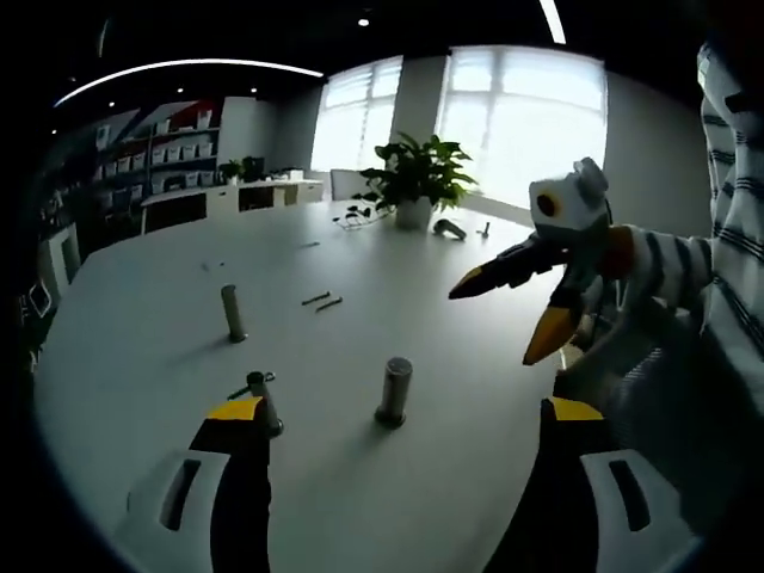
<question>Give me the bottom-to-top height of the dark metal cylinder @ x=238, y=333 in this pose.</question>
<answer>~6.5 cm</answer>
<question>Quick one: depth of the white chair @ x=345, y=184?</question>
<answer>~161.8 cm</answer>
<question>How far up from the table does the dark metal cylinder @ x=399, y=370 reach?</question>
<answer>~6.3 cm</answer>
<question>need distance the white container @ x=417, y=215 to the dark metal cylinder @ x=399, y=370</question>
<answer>~77.0 cm</answer>
